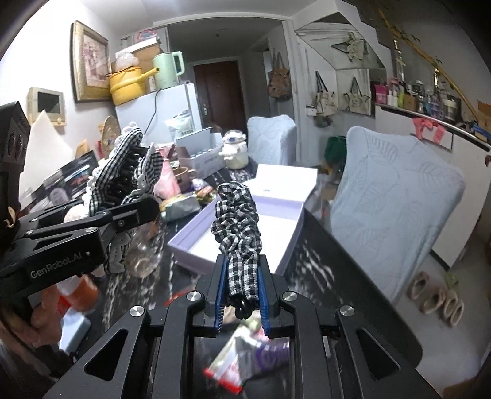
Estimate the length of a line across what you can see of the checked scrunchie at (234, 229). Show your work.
True size ≈ 2.6 cm
Opposite edges: (220, 244), (260, 239)
Size in pixels = √((260 - 220)² + (244 - 239)²) = 40 px
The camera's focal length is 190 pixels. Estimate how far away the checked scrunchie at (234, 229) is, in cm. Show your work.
Depth = focal length × true size / size in pixels = 190 × 2.6 / 40 = 12.3 cm
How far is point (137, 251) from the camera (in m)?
0.319
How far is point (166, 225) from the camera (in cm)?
51.1
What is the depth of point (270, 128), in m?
0.805
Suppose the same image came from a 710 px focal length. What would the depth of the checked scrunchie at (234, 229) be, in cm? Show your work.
Depth = focal length × true size / size in pixels = 710 × 2.6 / 40 = 46.1 cm
